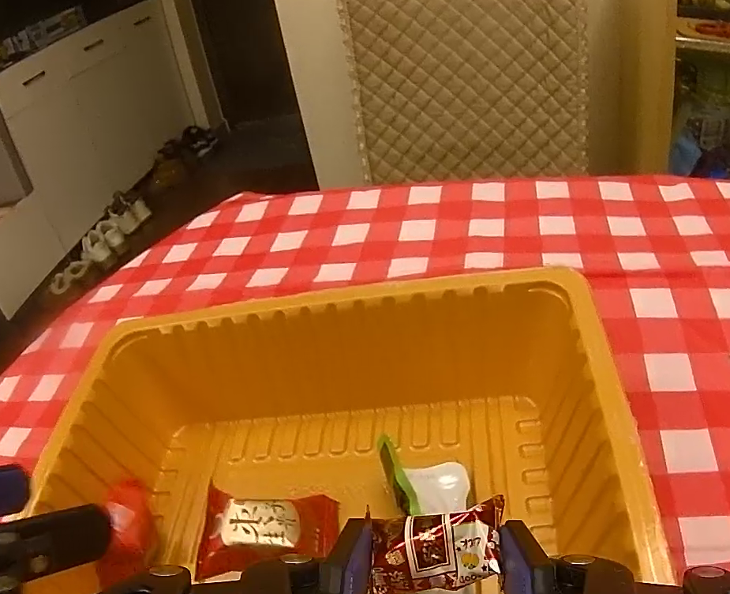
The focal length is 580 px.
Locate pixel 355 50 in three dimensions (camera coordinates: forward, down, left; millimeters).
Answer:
(1008, -449, 27)

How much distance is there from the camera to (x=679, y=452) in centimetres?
25.9

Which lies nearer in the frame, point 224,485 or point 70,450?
point 70,450

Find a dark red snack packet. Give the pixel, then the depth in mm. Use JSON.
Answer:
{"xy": [437, 546], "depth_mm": 131}

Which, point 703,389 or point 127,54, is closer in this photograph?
point 703,389

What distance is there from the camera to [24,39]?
6.742 ft

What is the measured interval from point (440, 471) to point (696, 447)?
0.133 metres

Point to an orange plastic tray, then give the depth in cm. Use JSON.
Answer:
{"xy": [358, 311], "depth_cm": 30.5}

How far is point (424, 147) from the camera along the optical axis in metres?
1.095

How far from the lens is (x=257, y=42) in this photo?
9.564 feet

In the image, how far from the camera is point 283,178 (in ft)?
8.397

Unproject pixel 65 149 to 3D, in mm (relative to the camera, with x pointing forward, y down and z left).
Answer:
(2164, -642, 1237)

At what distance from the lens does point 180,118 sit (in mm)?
2953

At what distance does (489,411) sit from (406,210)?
0.238 meters

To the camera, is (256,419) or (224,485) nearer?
(224,485)

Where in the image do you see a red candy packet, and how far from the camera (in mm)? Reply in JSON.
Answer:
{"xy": [263, 530], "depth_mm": 240}

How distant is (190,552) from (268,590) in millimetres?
224

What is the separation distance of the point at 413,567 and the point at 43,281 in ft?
7.669

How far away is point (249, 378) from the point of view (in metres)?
0.329

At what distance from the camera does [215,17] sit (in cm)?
287.6
